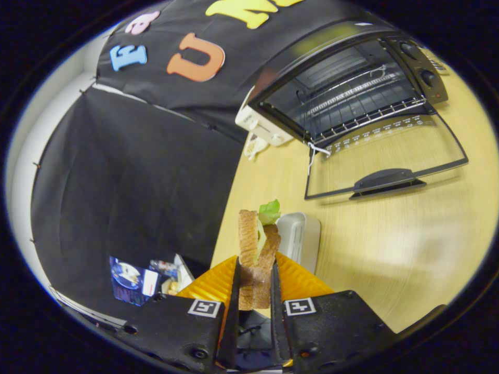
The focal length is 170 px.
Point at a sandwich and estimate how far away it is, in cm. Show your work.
Position in the image: (261, 265)
Endpoints: (239, 255), (275, 255)
Span in pixels = 275 − 239 = 36 px
True span ≈ 2.8 cm
Depth = focal length × true span ÷ span in pixels = 170 × 2.8 ÷ 36 = 13.2 cm
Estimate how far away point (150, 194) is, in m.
0.814
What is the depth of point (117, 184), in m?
0.710
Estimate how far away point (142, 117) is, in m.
0.729
